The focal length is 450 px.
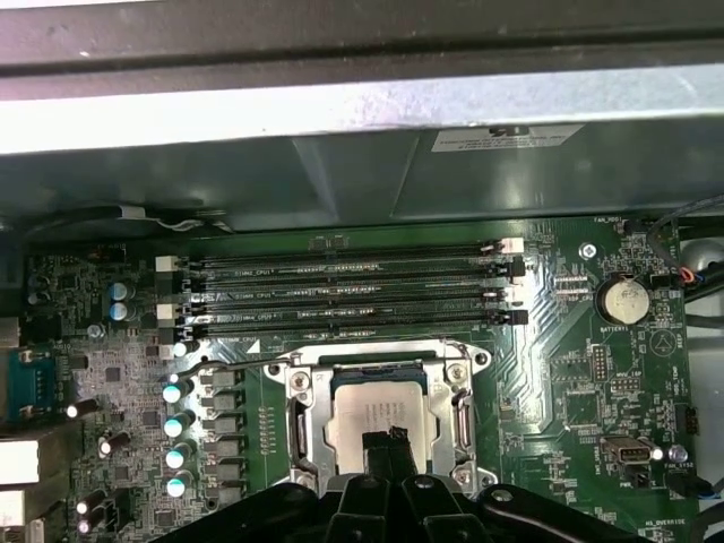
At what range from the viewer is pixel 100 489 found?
0.20 m

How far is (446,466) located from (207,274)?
5.36 inches

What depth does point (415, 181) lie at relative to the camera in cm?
13.3

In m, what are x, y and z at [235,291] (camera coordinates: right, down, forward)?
(-0.056, 0.007, 0.204)

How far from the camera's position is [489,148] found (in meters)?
0.10

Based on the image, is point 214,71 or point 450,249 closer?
point 214,71

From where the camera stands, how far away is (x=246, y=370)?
20.5 cm

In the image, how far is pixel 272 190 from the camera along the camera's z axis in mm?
142

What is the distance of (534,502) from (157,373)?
0.551 ft

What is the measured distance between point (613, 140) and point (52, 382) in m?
0.24

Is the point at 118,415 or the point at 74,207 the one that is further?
the point at 118,415

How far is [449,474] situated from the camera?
195 mm

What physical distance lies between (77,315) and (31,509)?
81 mm

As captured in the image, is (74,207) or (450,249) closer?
(74,207)

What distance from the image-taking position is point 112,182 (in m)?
0.13

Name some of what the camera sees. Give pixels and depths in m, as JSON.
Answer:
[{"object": "metal-framed socket", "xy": [295, 419], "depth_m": 0.201}, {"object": "round coin-cell battery", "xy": [623, 300], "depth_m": 0.199}]

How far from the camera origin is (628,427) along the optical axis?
0.20m

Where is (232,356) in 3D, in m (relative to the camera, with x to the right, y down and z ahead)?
(-0.058, 0.037, 0.205)
